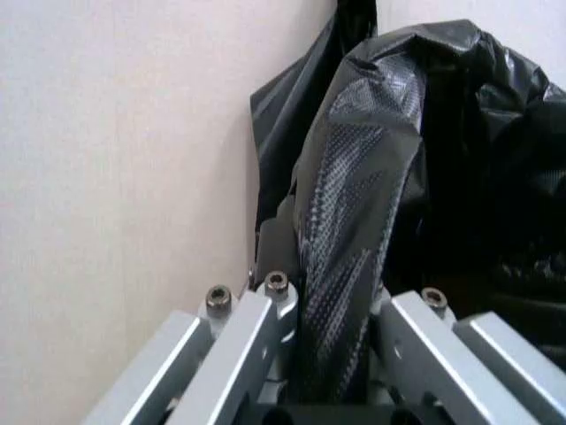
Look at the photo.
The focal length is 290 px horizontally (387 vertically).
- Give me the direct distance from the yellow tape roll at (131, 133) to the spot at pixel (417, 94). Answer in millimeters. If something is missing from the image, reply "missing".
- missing
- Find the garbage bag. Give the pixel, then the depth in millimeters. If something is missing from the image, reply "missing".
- (354, 195), 95 mm
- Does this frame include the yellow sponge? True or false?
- false
